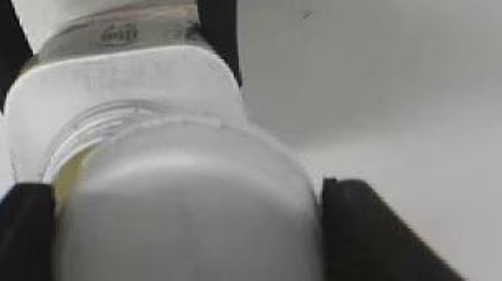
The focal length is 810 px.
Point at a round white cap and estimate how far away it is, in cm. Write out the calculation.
Position in the image: (188, 248)
Opposite edges: (56, 251), (320, 251)
Apparent size = 320 - 56 = 264 px
Physical size ≈ 3.6 cm
Distance = focal length × physical size / apparent size = 810 × 3.6 / 264 = 11.0 cm
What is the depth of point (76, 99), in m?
0.185
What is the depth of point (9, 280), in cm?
9.1
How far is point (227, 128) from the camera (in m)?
0.117
